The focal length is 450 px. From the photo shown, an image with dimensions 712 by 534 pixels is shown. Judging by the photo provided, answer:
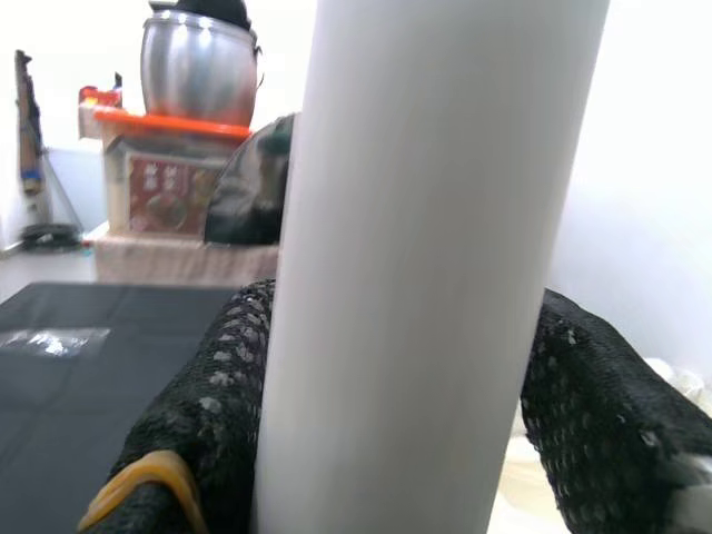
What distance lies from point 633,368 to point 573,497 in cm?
2.1

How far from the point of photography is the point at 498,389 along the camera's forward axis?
61 mm

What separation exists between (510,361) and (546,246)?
1.6 cm

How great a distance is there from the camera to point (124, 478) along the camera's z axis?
0.053m

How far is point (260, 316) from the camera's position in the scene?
0.243 ft

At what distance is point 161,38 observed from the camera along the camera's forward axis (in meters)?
0.862

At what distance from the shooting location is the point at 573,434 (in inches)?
2.55

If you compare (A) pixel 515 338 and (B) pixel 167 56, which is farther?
(B) pixel 167 56

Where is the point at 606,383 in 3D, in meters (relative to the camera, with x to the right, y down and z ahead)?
(0.034, 0.016, 0.061)

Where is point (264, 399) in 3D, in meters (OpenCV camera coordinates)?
(-0.013, 0.020, 0.064)

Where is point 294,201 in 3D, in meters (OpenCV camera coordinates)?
(-0.008, -0.008, 0.061)

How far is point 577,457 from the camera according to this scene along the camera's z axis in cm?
6.4

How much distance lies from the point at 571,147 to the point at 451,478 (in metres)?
0.048

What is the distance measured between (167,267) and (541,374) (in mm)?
989

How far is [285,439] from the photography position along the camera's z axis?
0.195ft

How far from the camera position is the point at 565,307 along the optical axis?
7.6 centimetres

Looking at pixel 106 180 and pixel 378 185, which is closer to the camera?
pixel 378 185

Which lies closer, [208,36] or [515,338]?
[515,338]

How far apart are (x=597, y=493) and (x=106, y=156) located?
3.429 feet

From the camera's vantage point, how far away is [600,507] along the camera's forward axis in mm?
59
